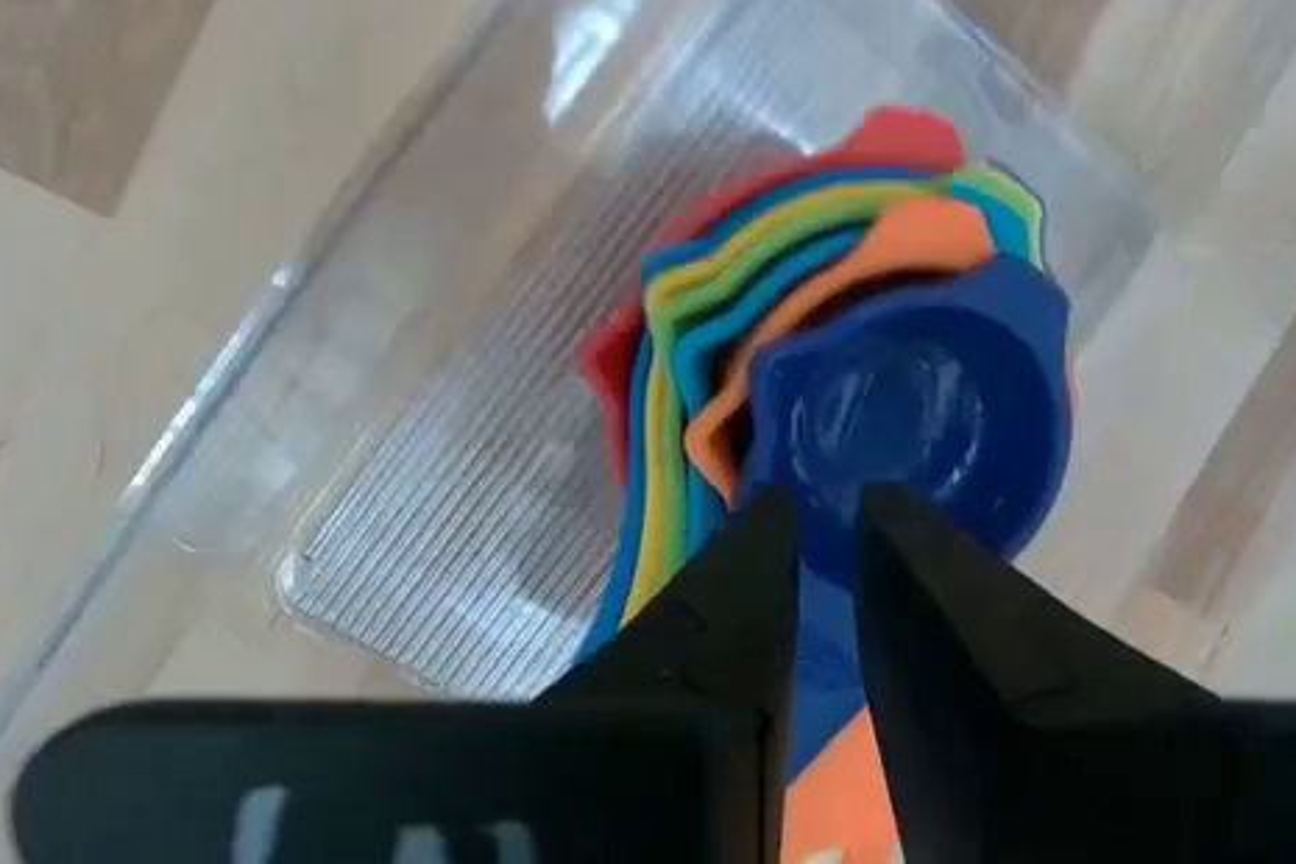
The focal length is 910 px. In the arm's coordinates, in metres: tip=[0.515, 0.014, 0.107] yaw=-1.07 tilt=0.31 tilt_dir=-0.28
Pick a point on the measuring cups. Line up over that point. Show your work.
Measuring cups: pixel (870, 363)
Going straight down, the gripper lands at: (764, 460)
Gap right in the image ~ 0.018 m
Gap up in the image ~ 0.014 m
Image right, in the arm's axes = (cos(yaw), sin(yaw)) = (cos(-1.07), sin(-1.07)) = (0.480, -0.877)
Image up, in the arm's axes = (-sin(yaw), cos(yaw)) = (0.877, 0.480)
Move = gap right * image right + gap up * image up = 0.018 * (0.480, -0.877) + 0.014 * (0.877, 0.480) = (0.021, -0.009) m
Target = tip + move = (0.515, 0.014) + (0.021, -0.009) = (0.536, 0.005) m
Distance to move = sqrt(0.021**2 + (-0.009)**2) = 0.023 m
Already lined up (within 0.02 m)? 0.023 >= 0.02, so no
